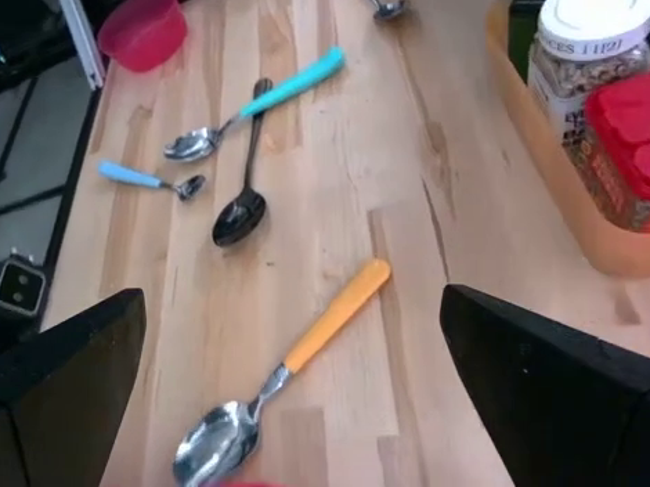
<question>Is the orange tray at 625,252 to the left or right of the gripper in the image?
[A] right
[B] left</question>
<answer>A</answer>
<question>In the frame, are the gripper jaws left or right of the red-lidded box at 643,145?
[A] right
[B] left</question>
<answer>B</answer>
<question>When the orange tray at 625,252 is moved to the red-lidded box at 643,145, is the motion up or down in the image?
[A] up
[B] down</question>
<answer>A</answer>
